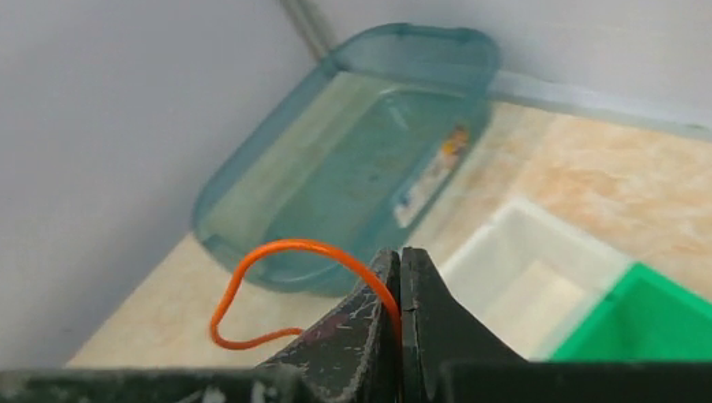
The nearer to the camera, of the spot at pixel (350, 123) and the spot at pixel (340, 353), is the spot at pixel (340, 353).
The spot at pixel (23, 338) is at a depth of 0.74 meters.
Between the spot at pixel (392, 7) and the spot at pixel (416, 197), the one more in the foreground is the spot at pixel (416, 197).
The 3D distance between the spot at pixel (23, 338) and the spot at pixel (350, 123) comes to 0.47 meters.
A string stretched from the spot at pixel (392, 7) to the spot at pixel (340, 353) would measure 0.72 meters.
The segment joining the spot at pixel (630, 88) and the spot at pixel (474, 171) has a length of 0.19 meters.
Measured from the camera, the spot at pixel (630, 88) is 0.59 meters away.
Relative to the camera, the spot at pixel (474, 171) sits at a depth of 0.64 meters.
